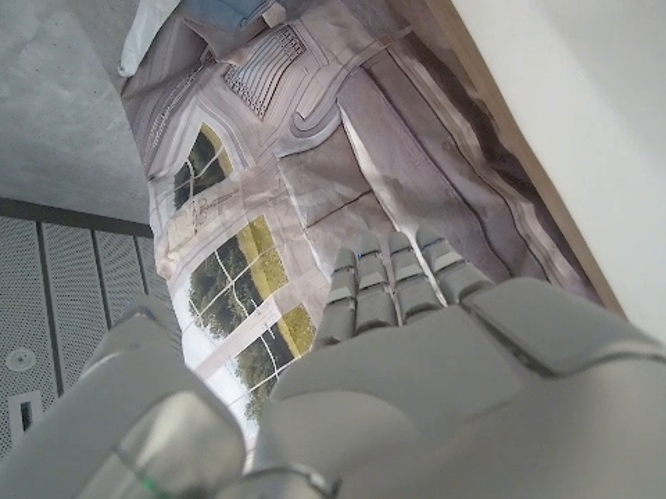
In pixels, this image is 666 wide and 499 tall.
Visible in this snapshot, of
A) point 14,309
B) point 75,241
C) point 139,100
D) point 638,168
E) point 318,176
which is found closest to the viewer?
point 638,168

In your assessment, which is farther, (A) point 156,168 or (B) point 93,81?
(B) point 93,81

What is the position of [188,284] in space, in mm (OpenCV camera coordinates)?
(-317, 72, 688)

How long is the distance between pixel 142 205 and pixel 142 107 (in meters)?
0.76

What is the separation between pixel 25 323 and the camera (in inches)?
46.80

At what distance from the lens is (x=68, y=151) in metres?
1.23

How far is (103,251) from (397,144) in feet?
5.02

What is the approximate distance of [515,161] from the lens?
0.50 meters

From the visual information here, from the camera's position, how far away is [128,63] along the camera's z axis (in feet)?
3.21

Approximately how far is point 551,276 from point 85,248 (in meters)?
1.76

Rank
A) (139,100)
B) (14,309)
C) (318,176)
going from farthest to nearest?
(14,309)
(139,100)
(318,176)

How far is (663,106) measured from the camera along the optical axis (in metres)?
0.17

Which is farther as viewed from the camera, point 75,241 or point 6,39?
point 75,241

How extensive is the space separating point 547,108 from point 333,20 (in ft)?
1.55

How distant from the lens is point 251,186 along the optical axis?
685mm

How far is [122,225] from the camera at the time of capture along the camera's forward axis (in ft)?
5.27

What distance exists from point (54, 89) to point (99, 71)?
0.501ft

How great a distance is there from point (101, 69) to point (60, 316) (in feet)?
2.94

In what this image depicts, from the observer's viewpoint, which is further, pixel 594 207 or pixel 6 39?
pixel 6 39

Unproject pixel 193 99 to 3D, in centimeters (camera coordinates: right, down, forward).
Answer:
(-34.7, -34.4, 79.2)

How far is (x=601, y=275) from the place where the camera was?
378 mm

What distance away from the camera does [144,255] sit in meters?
1.62

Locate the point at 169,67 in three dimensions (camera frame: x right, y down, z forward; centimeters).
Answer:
(-49.0, -50.4, 96.0)
